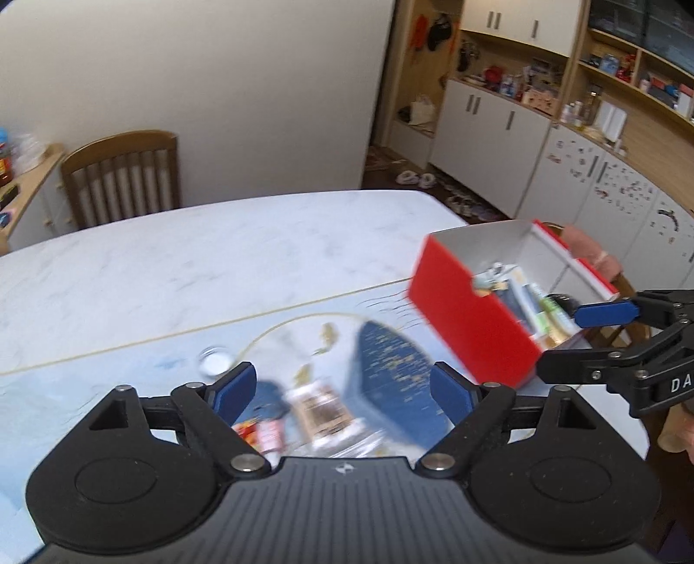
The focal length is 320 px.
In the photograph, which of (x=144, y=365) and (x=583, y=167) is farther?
(x=583, y=167)

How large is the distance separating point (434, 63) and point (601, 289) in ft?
9.543

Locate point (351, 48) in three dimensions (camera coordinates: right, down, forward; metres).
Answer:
(0.030, -0.982, 1.058)

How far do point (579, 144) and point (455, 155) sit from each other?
1.114 metres

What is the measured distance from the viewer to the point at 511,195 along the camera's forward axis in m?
2.037

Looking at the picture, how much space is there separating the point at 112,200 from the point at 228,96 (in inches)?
22.84

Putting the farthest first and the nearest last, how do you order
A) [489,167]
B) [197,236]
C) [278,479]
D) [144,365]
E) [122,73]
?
[489,167] > [122,73] > [197,236] > [144,365] > [278,479]

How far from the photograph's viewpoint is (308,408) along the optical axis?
0.301m

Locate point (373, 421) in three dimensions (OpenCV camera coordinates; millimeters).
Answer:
(31, 140, 322)

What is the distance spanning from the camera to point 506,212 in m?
2.118

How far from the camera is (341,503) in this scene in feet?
0.159

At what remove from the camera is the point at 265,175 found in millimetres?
1291

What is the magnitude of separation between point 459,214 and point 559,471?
2.550 m

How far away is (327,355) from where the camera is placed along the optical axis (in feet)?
1.242

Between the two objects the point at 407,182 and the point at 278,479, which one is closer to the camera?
the point at 278,479

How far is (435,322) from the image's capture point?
1.394 ft

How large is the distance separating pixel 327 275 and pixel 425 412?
0.246m

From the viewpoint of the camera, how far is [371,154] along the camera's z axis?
303.6 centimetres

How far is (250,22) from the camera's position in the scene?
823 mm

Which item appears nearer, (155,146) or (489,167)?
(155,146)

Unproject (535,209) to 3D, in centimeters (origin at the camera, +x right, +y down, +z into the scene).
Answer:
(130.5, -54.1, 188.7)

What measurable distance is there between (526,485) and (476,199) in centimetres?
274.2

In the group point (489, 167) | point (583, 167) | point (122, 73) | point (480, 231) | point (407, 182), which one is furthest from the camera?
point (407, 182)
